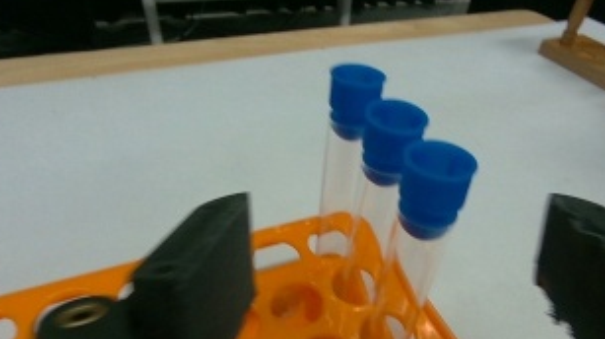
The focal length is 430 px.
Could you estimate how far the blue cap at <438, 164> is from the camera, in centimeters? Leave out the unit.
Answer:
9.8
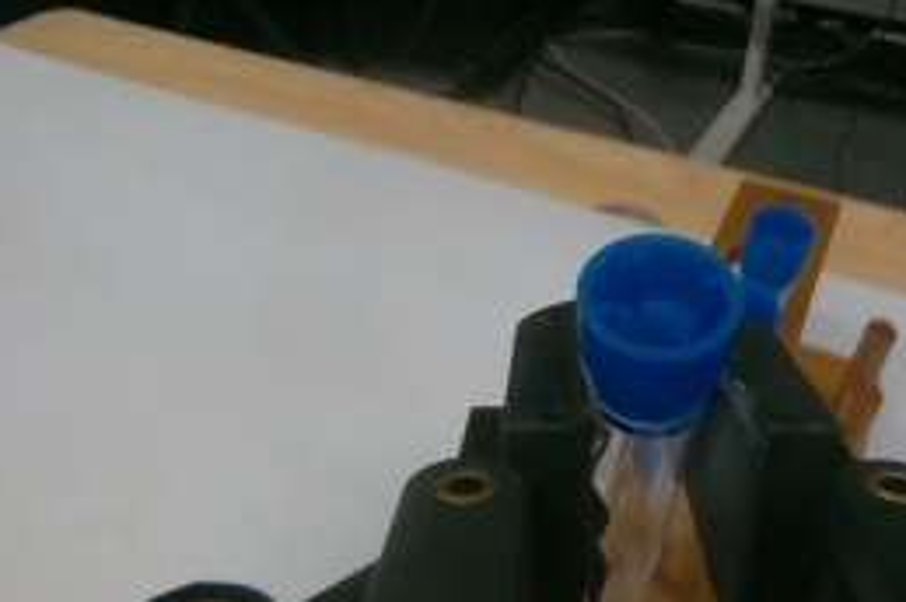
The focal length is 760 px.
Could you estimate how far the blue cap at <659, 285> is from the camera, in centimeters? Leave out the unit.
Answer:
8.9
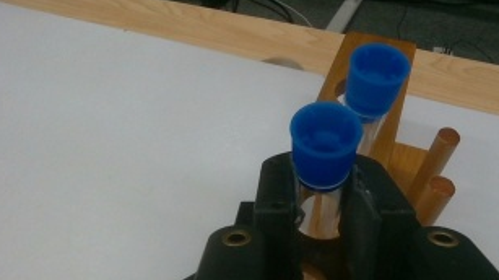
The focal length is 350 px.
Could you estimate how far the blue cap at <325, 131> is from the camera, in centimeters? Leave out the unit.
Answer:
8.0
